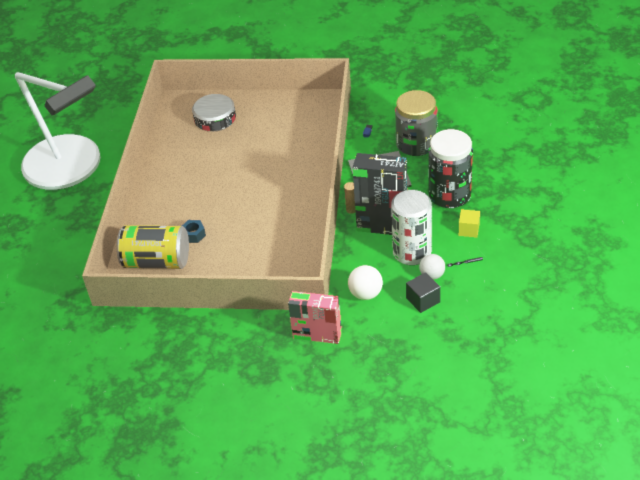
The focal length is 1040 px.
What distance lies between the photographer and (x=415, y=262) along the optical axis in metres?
1.772

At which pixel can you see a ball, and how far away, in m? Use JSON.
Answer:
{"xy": [365, 282], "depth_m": 1.696}

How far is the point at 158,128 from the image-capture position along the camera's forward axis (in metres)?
2.091

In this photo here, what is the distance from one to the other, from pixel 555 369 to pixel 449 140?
44.5 cm

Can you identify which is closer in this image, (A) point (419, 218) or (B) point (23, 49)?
(A) point (419, 218)

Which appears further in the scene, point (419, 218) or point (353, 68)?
point (353, 68)

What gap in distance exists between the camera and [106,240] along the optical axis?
1.821 m

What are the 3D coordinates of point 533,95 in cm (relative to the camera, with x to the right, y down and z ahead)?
(42.7, -28.9, 208.2)

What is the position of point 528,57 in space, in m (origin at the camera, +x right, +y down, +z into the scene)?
(0.435, -0.381, 2.171)

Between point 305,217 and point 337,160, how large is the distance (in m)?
0.118

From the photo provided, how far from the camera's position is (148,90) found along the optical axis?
207.1cm

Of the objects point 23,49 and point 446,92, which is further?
point 23,49

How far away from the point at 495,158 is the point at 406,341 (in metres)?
0.470

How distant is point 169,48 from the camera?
2290 mm

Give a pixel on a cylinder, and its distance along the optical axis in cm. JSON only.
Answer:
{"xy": [349, 197], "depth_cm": 185.4}

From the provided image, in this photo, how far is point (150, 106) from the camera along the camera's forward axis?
2086 mm

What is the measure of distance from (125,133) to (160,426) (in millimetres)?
725

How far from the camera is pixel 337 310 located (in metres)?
1.633

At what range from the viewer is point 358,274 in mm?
1703
